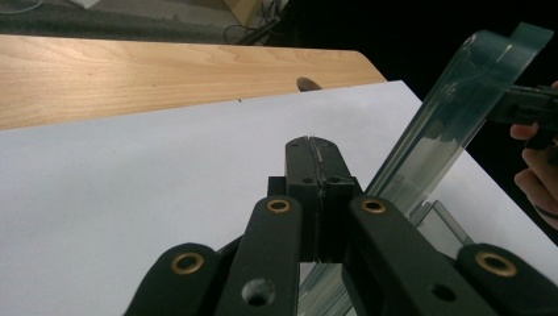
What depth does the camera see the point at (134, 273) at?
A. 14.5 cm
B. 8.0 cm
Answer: A.
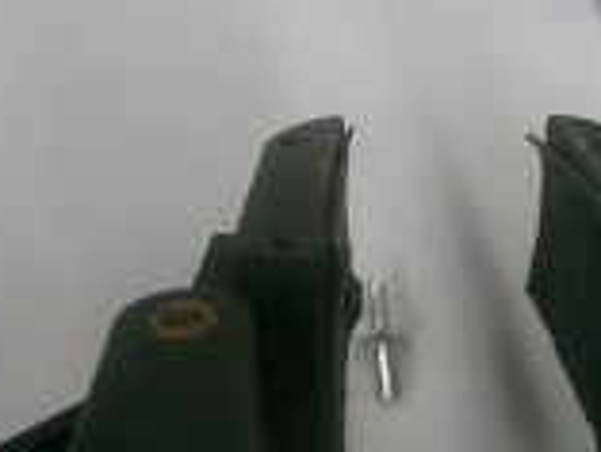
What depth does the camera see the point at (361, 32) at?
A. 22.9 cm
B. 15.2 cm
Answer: B.
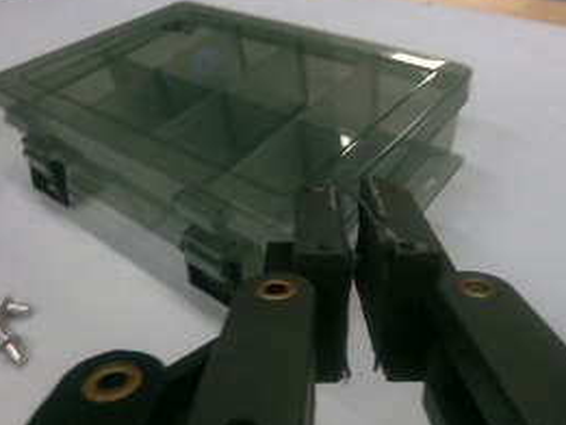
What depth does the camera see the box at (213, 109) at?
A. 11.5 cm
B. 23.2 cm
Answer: B.
